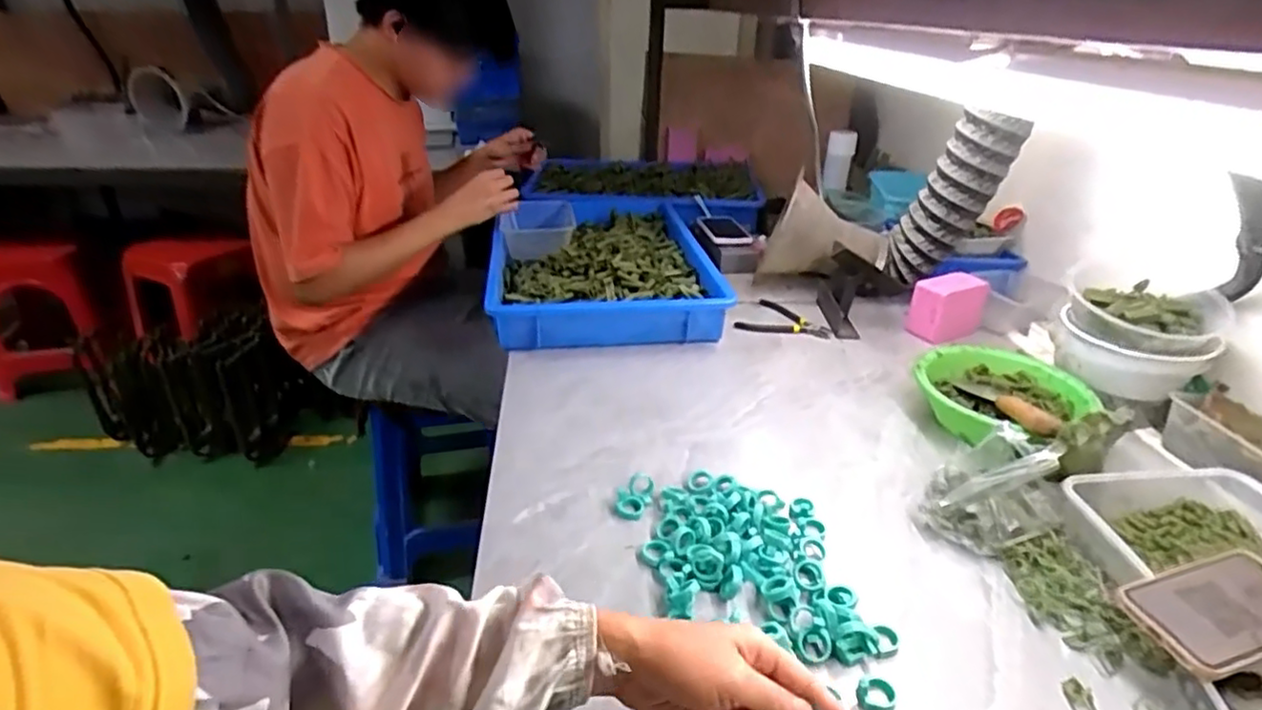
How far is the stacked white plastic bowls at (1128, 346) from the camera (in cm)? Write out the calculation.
Opposite edges: (1058, 309), (1222, 354)
Physical span ~ 21.4 cm
Apparent span = sqrt((1222 - 1058)**2 + (354 - 309)**2) = 170 px
Focal length ~ 660 px
Distance = focal length * physical span / apparent span = 660 * 21.4 / 170 = 83.1 cm
